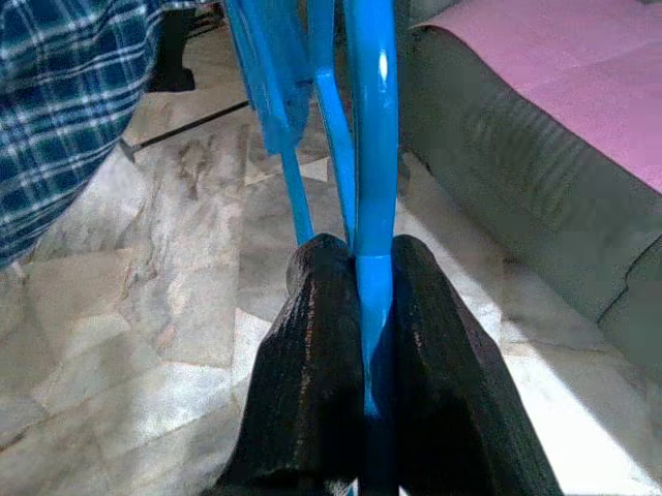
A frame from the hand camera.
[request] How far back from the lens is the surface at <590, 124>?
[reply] 56.3 cm
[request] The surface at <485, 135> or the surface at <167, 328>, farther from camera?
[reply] the surface at <167, 328>
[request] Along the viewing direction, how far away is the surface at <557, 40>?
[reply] 67.8 cm
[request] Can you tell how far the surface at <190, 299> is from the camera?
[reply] 99.8 cm
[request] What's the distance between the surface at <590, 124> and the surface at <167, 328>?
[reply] 89.6 cm
